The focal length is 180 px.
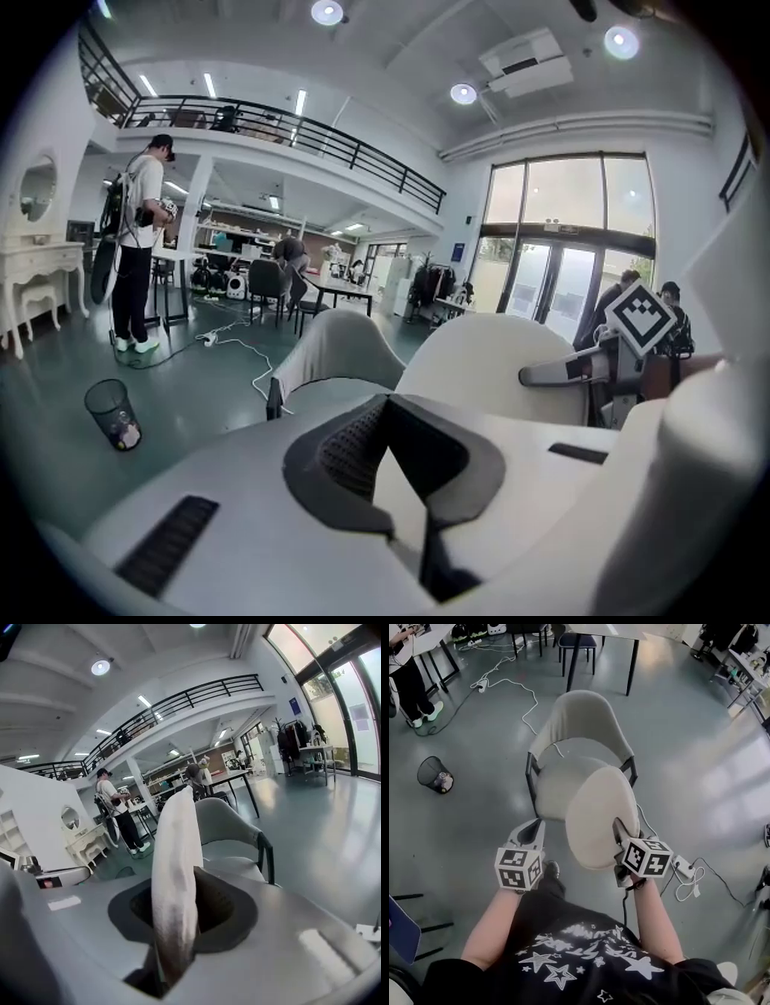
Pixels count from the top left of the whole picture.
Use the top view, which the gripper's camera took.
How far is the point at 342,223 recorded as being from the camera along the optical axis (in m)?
5.414

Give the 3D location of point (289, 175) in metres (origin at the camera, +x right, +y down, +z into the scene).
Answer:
(-1.703, -2.383, 2.600)

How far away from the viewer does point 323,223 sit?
561.1 centimetres

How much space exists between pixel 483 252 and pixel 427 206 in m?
1.945

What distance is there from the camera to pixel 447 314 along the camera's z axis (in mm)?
3496

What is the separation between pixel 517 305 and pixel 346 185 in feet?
13.215

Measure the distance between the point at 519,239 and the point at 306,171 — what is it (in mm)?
4300

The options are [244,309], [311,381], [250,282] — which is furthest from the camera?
[244,309]

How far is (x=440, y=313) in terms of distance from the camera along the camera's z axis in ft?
11.815

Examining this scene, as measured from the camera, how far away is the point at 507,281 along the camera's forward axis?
3.212m

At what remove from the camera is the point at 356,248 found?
246.44 inches

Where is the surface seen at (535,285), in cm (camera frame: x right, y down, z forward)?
(280.8, -44.0, 279.7)

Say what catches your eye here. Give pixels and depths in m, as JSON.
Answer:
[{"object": "chair", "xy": [344, 352], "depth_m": 0.667}]

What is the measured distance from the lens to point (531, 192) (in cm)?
284.2

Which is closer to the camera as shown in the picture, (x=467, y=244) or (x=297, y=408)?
(x=297, y=408)

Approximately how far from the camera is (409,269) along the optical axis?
491.4cm

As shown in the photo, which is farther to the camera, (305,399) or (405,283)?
(405,283)

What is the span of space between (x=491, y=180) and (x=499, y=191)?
0.378 m
